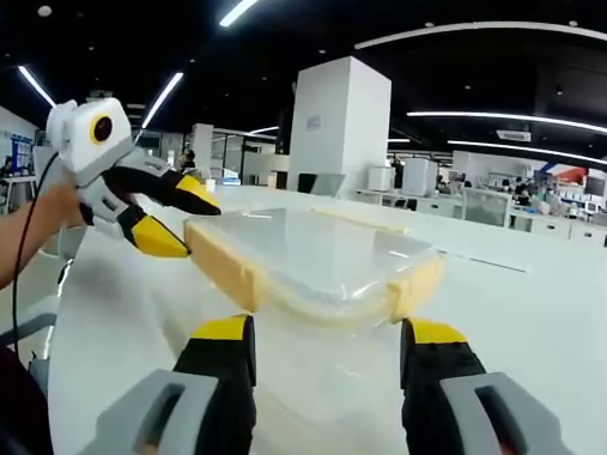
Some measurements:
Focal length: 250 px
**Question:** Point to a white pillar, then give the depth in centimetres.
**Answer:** (x=339, y=122), 296 cm

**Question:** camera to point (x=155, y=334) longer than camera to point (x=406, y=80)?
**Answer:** no

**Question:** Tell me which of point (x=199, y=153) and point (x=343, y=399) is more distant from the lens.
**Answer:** point (x=199, y=153)

